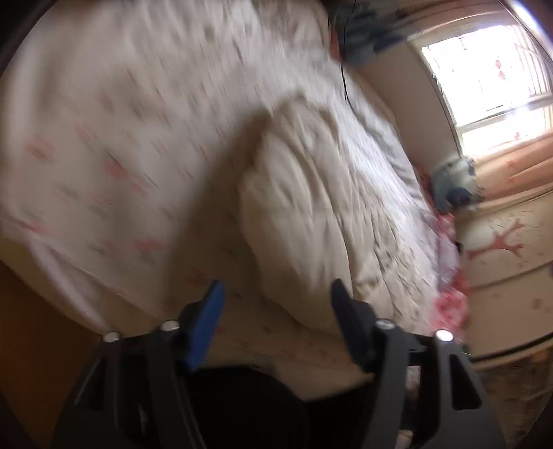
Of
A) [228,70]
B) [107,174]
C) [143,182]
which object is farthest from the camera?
[228,70]

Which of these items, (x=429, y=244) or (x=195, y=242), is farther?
(x=429, y=244)

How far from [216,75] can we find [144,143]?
0.545 feet

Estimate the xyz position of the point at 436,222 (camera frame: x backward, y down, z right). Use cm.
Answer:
(-106.4, -4.8, 100.5)

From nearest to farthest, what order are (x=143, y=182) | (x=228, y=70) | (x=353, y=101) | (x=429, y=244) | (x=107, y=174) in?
(x=107, y=174)
(x=143, y=182)
(x=228, y=70)
(x=353, y=101)
(x=429, y=244)

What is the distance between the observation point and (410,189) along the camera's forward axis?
36.42 inches

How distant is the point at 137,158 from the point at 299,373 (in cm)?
29.3

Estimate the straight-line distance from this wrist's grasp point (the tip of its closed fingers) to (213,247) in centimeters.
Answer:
7.1

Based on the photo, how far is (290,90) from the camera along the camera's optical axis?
0.373 meters

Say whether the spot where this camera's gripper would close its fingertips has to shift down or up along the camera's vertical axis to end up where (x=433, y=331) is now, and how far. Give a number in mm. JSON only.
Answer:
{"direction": "down", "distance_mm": 466}

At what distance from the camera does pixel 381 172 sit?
0.699 meters

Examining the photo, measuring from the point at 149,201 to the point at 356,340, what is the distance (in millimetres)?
160

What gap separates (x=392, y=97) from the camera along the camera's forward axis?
0.912 m

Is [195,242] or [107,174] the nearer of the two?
[107,174]

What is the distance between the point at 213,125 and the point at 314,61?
64.8cm

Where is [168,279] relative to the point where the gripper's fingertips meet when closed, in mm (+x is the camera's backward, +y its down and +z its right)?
(-18, 4, -85)

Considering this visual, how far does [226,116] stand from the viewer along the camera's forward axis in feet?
0.722

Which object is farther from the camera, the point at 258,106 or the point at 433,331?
the point at 433,331

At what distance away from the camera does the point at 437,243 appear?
1002 mm

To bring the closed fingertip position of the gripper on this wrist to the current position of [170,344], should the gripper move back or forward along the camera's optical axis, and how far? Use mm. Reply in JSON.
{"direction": "back", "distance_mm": 69}

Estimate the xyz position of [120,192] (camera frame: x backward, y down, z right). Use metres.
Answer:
(-0.122, -0.028, -0.115)

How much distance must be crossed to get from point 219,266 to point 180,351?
0.114 meters

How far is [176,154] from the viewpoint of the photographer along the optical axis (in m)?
0.161

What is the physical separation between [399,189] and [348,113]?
1.325 feet

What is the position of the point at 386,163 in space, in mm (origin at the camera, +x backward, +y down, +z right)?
(-813, -292, 481)

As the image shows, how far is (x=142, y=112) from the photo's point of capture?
0.438ft

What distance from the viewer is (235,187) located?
0.201 m
